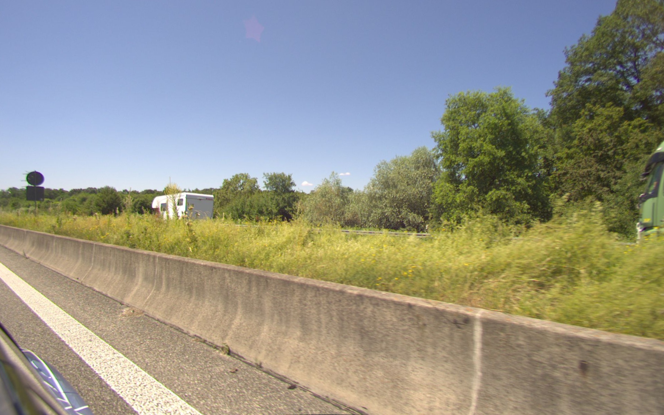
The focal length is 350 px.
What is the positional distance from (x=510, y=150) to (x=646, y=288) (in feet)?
84.5

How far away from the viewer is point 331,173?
130 feet

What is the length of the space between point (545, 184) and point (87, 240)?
93.6ft

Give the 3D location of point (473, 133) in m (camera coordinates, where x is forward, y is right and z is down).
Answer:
(26.84, 11.45, -5.49)

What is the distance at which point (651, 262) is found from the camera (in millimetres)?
2780

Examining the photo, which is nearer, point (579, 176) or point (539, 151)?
point (539, 151)

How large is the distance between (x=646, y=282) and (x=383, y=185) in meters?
34.9

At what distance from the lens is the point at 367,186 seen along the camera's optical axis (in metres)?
35.7

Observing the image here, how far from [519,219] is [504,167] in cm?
391

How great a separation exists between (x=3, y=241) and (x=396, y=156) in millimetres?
32861

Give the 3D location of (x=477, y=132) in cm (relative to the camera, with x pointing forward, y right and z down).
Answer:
(2721, 1186, -568)

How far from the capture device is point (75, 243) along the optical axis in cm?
797

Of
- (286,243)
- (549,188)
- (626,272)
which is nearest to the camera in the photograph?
(626,272)

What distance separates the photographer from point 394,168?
36.7 meters

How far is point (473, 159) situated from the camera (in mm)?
25328

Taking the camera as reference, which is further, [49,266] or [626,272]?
[49,266]

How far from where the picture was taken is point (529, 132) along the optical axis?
84.5 ft

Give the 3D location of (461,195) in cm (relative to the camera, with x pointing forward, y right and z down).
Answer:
(2722, 1066, -82)

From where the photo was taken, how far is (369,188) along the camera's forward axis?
35.1m

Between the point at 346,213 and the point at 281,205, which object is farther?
the point at 281,205

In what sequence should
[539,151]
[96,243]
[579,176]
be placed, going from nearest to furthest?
[96,243], [539,151], [579,176]

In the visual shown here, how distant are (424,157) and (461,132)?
28.8 feet

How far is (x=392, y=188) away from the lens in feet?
120
